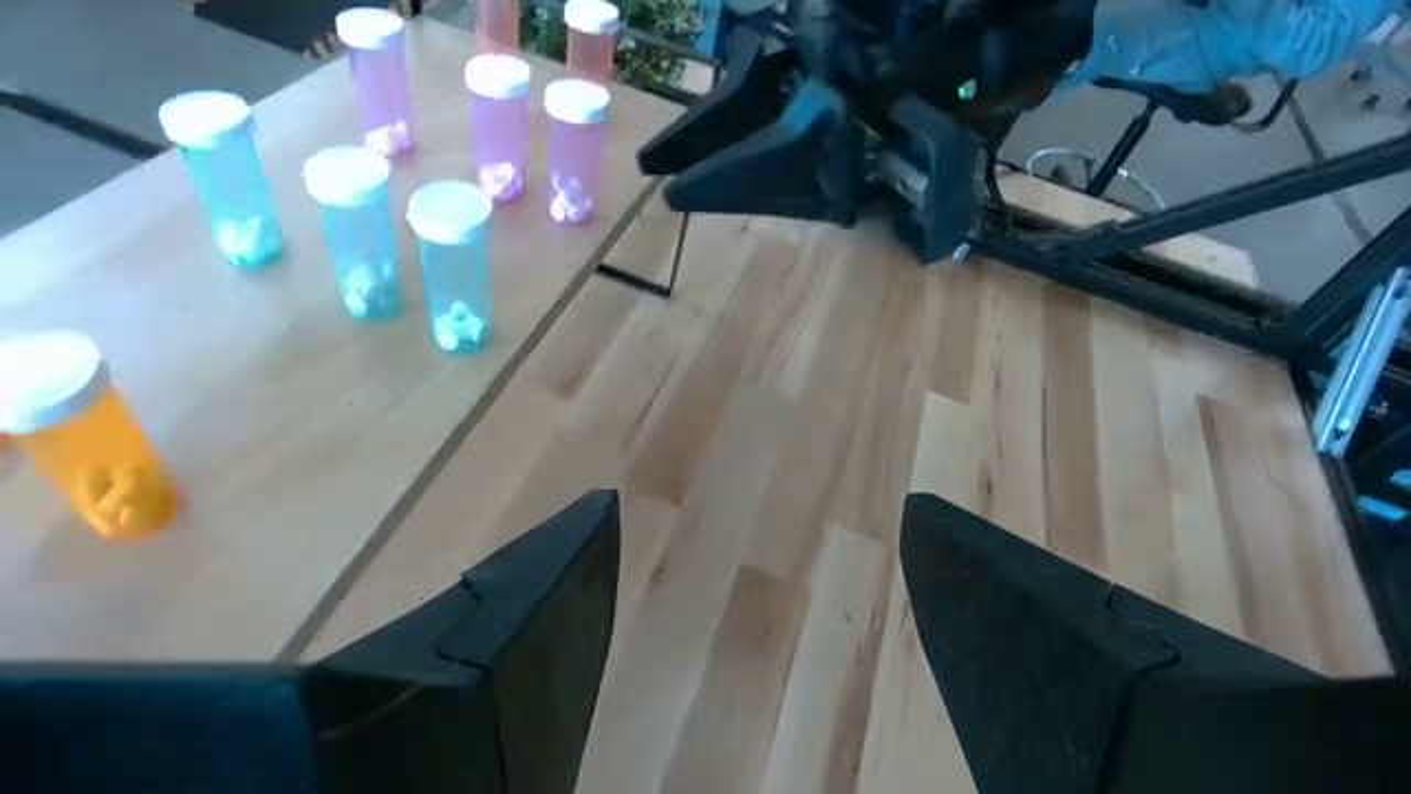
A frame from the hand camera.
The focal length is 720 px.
Prompt: If this photo were rotated 360 degrees, which side would the orange medicine bottle near [67, 417] be on, left or right?
Response: left

Prompt: To grab the orange medicine bottle near [67, 417] from the side while staying clear of the pink white-capped bottle near [497, 73], approach from its left or right side, camera's view?
Response: left

